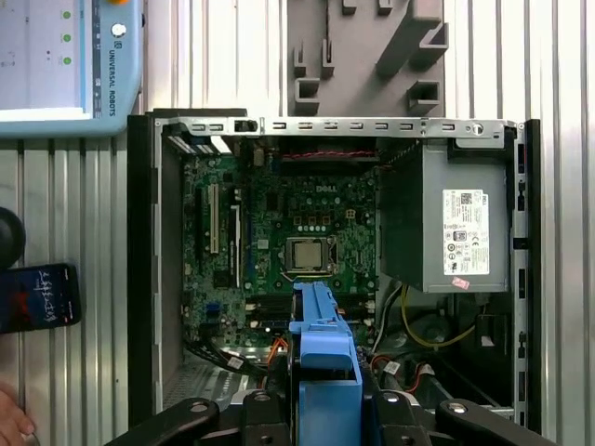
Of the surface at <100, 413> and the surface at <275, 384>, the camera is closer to the surface at <275, 384>.
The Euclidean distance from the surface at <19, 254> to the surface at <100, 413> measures 0.23 m.
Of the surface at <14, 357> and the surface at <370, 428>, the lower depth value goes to the surface at <370, 428>.
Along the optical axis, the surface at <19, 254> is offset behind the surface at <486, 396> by 0.10 m.
